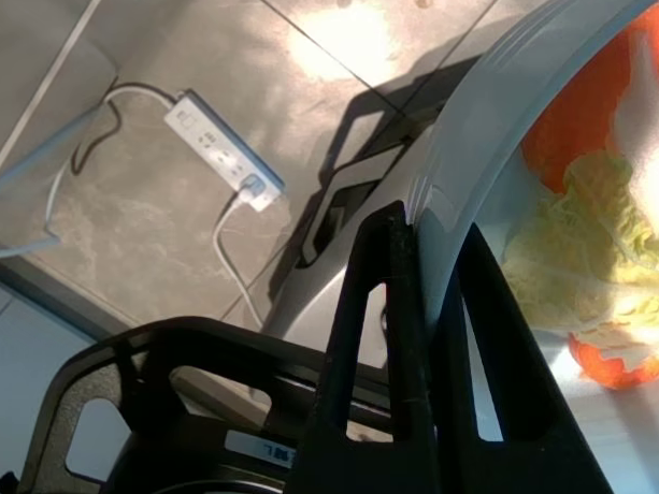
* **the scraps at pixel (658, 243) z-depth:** 18.5 cm
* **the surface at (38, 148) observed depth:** 81.9 cm
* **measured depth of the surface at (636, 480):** 20.9 cm
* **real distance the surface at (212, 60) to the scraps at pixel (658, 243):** 94.7 cm
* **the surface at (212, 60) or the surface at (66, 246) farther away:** The surface at (66, 246)
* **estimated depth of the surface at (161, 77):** 106.8 cm
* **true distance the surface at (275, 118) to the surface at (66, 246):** 44.3 cm
